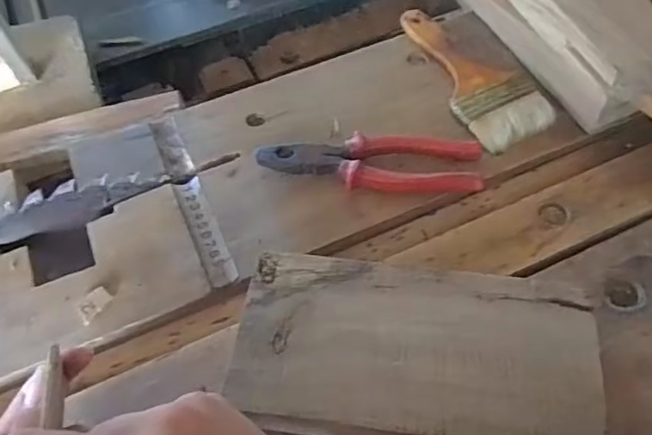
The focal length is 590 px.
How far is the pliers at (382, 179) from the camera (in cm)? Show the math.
Opposite edges: (255, 155), (483, 155)
Physical size across the line of sight: about 18.1 cm
Apparent size = 483 - 255 = 228 px
Depth = focal length * physical size / apparent size = 590 * 18.1 / 228 = 46.8 cm
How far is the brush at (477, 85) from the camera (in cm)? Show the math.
Opposite edges: (413, 10), (524, 140)
Physical size across the line of sight: about 15.5 cm
Apparent size = sqrt((524 - 413)^2 + (140 - 10)^2) = 171 px
Depth = focal length * physical size / apparent size = 590 * 15.5 / 171 = 53.5 cm
